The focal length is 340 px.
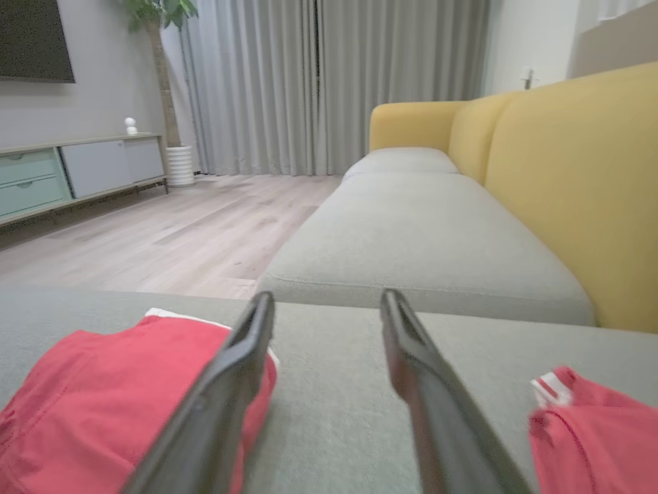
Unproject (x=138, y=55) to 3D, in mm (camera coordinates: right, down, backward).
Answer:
(-1652, -1658, -2986)

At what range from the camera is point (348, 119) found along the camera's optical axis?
3.50 m

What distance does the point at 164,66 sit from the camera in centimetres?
302.3

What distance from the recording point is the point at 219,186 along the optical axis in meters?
3.23

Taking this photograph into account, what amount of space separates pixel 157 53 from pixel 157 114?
1.670ft

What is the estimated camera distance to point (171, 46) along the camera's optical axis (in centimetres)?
342.4

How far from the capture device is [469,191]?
1086 millimetres

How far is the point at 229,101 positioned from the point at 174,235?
2334mm

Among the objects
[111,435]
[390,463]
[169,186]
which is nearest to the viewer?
[111,435]

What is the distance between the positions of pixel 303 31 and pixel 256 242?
8.412ft

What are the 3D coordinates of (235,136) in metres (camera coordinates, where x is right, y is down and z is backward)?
(-1.024, -1.198, -3.776)

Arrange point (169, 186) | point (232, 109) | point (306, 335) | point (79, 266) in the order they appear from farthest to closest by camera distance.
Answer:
point (232, 109) > point (169, 186) > point (79, 266) > point (306, 335)

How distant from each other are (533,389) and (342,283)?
0.34m

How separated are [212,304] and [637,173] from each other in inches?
24.30

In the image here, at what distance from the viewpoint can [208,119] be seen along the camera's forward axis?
3.77 meters

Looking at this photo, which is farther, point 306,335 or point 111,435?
point 306,335

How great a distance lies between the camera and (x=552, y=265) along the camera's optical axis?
1.875 feet

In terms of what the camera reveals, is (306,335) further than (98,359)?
Yes

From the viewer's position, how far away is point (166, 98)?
10.056 feet

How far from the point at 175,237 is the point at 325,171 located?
2.17 metres

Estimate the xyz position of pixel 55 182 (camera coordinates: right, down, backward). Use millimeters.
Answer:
(-1601, -377, -1942)

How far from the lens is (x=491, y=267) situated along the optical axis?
54.9 cm

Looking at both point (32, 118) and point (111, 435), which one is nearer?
point (111, 435)
